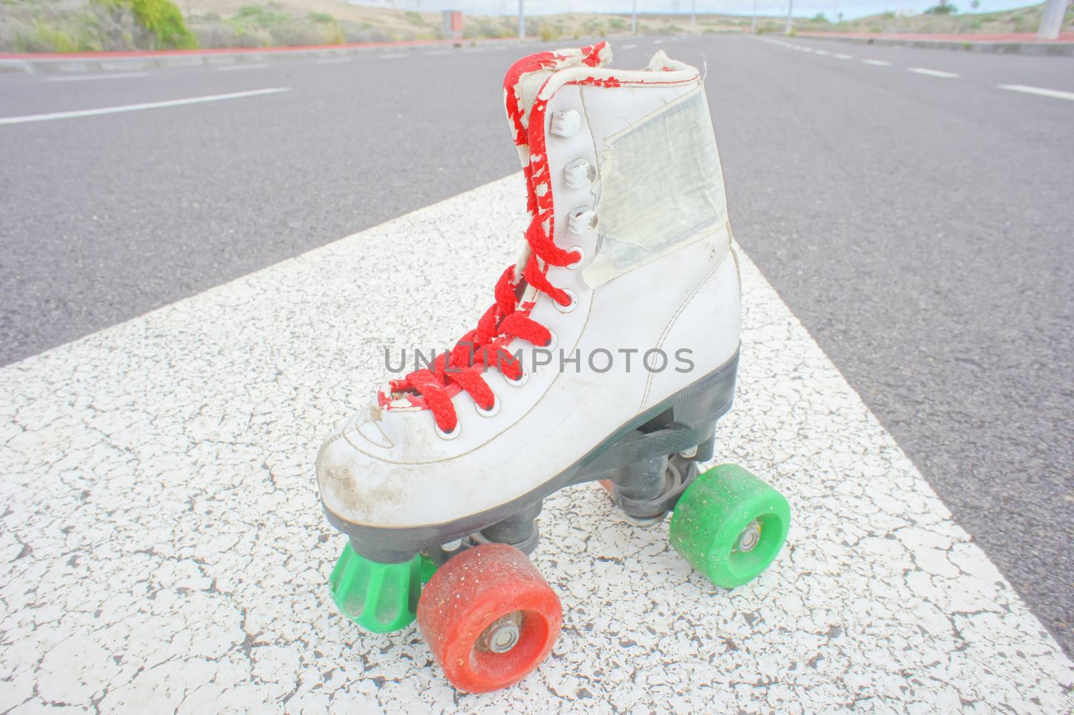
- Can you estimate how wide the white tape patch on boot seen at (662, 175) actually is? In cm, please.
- 6.3 cm
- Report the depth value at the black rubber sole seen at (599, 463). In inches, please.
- 15.2 in
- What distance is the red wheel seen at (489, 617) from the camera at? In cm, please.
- 32.7 cm
